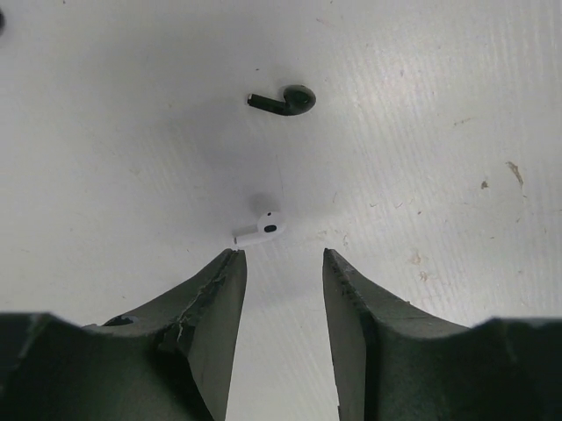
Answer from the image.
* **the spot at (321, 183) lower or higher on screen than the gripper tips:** higher
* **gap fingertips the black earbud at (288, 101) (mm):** 72
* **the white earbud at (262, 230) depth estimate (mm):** 194
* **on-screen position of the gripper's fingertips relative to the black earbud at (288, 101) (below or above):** below
